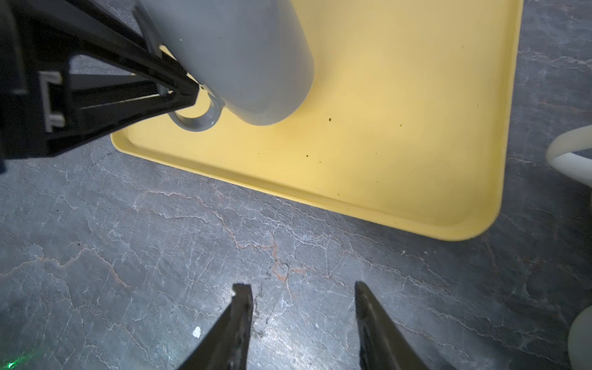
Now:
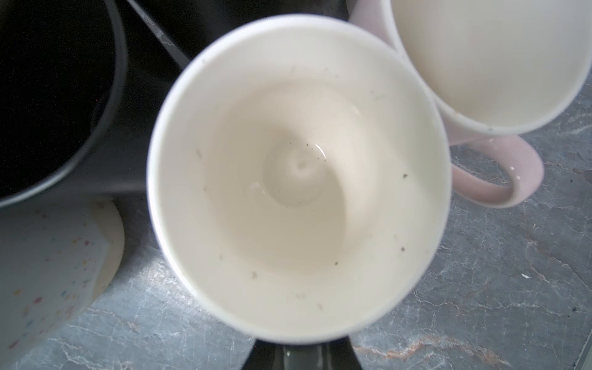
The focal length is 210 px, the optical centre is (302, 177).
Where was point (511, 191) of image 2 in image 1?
moved
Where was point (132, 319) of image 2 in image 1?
out of view
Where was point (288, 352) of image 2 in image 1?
moved
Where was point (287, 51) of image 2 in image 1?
out of view
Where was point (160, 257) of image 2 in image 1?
out of view
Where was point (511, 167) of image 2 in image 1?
moved
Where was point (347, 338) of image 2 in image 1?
moved
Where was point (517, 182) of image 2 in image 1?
moved
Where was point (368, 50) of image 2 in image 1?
out of view
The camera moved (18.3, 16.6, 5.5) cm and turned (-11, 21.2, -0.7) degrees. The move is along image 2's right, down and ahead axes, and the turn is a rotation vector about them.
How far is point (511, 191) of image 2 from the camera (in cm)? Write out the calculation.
Match in image 1: it moved, so can't triangulate
Estimated depth: about 8.7 cm
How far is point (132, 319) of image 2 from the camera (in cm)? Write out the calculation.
Match in image 1: out of view, so can't triangulate
Estimated depth: about 14.3 cm
